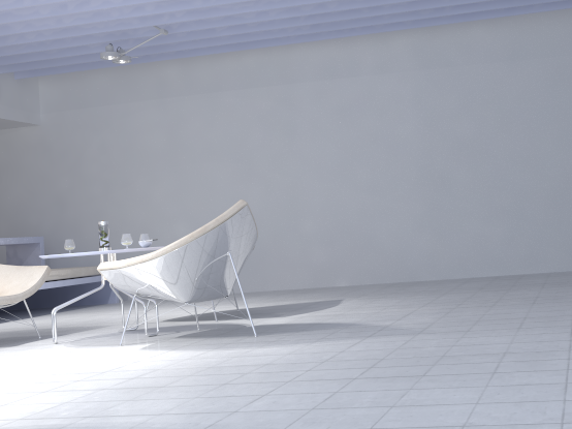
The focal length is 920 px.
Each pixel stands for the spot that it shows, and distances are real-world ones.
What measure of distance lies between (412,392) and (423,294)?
14.4 ft

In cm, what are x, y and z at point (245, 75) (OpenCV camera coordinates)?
(-43, -147, 972)

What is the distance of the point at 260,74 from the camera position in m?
9.67

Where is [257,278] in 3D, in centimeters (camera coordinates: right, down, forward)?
(-29, 66, 967)

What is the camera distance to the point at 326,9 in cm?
788

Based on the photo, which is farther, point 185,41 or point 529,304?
point 185,41

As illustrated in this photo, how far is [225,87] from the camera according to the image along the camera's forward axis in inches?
386

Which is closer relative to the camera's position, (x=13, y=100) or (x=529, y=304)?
(x=529, y=304)

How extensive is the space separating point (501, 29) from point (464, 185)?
62.7 inches

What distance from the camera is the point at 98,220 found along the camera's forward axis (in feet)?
33.6

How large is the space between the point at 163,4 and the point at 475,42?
10.5ft

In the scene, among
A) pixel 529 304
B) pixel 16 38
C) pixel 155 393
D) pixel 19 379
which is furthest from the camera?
pixel 16 38

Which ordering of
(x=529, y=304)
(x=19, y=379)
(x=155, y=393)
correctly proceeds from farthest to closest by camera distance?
1. (x=529, y=304)
2. (x=19, y=379)
3. (x=155, y=393)

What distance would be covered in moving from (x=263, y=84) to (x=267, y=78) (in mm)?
79

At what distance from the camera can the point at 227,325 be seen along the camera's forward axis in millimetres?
5978

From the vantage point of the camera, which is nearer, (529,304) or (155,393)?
(155,393)

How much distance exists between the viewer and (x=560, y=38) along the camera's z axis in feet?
28.5

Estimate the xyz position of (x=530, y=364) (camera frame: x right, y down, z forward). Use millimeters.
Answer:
(880, 541, 3266)

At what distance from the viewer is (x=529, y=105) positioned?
8785mm

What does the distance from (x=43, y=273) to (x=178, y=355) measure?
6.54ft

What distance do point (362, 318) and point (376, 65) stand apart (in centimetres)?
429

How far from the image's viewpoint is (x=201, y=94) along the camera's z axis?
32.4ft

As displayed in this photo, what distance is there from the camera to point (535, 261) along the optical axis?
8769 mm
